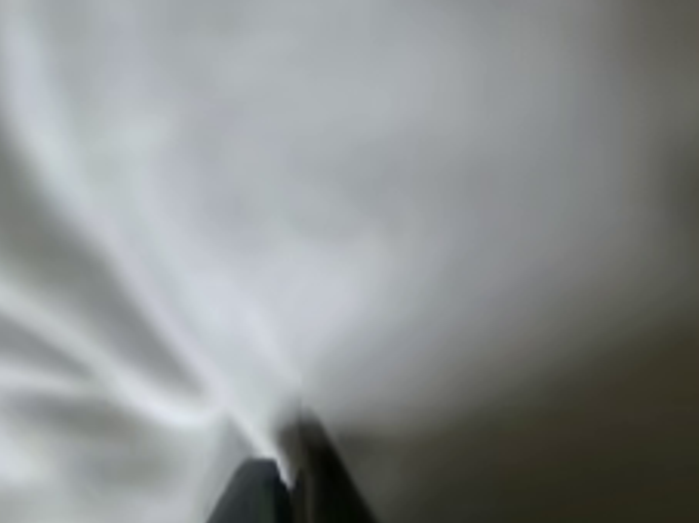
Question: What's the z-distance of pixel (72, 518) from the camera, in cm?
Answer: 13.4 centimeters

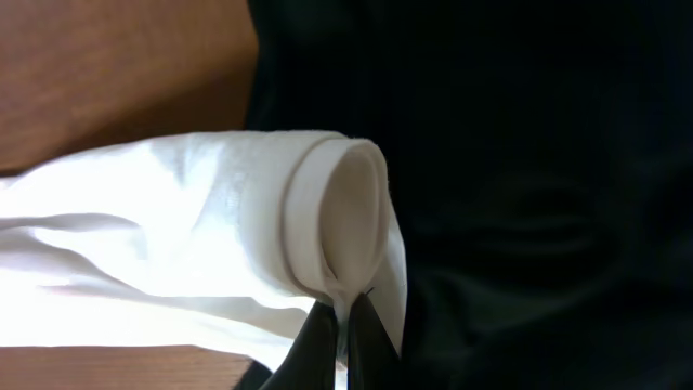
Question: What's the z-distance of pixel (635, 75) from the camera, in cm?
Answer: 12.9 centimeters

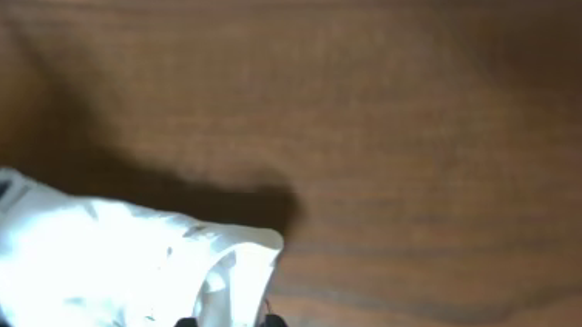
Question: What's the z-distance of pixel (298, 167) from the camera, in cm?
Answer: 30.3 centimeters

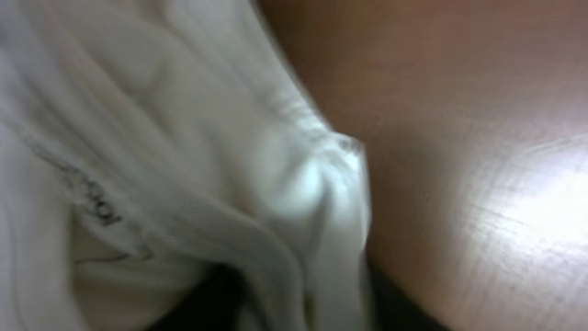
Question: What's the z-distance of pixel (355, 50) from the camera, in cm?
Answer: 8.3 centimeters

